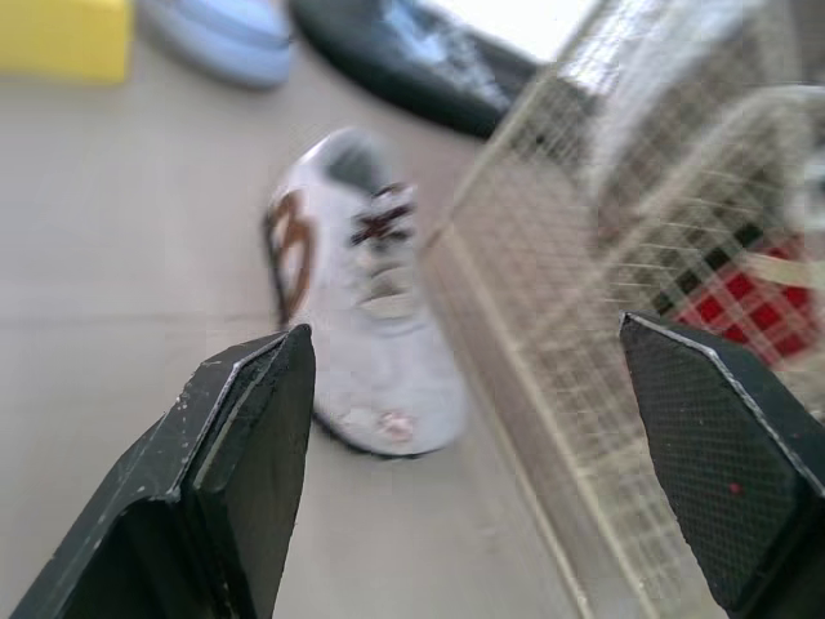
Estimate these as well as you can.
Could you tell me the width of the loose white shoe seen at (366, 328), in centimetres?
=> about 7.4 centimetres
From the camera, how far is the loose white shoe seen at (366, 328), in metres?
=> about 0.251 metres
